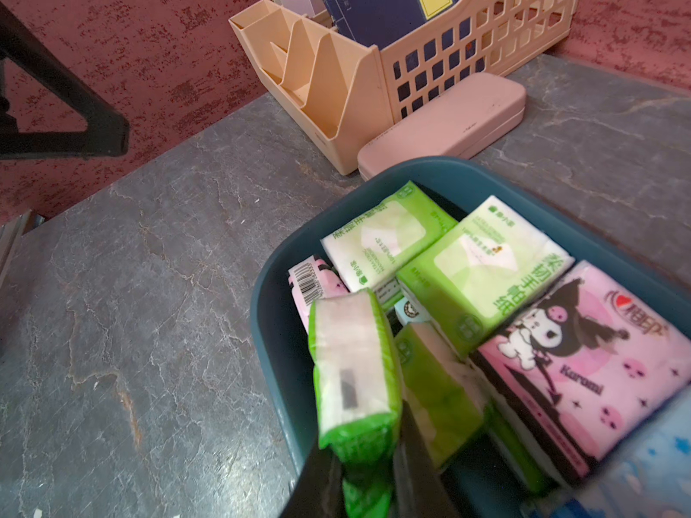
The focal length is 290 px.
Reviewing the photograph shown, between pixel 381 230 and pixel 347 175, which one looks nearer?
pixel 381 230

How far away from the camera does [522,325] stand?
0.409 feet

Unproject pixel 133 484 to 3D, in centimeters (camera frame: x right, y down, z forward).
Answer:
(-14.3, 14.2, 21.0)

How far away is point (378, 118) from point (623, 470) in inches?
10.89

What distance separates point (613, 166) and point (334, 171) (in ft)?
0.82

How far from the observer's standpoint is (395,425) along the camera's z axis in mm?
67

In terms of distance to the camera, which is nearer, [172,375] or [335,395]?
[335,395]

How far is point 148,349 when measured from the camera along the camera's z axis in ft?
0.89

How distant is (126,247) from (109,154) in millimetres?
288

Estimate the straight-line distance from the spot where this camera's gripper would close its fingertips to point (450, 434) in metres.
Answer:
0.04

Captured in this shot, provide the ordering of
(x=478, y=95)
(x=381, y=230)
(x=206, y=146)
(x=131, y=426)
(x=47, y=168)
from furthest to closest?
(x=47, y=168) → (x=206, y=146) → (x=478, y=95) → (x=131, y=426) → (x=381, y=230)

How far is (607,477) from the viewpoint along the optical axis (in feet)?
0.30

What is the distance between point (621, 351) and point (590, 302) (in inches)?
0.80

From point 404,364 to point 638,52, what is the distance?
15.44 inches

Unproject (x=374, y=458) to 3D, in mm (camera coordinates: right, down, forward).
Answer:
(7, 45, 70)

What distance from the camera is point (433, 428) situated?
11.9cm

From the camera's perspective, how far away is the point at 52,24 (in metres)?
0.40

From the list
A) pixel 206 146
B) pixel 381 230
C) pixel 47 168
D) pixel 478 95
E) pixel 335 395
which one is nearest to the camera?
pixel 335 395

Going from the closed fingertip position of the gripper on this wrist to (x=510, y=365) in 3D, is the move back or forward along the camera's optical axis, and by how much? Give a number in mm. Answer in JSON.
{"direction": "forward", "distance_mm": 23}

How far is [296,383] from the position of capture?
6.06 inches

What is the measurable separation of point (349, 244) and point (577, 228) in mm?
121

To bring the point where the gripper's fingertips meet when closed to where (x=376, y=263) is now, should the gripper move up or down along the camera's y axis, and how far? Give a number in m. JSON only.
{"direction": "up", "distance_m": 0.047}

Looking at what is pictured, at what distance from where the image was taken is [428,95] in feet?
0.96

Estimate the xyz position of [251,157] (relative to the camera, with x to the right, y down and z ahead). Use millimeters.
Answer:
(-124, -126, 394)

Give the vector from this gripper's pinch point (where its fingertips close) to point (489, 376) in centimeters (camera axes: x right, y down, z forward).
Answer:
(5.4, -0.2, 2.6)

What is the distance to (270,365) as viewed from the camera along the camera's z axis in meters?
0.15
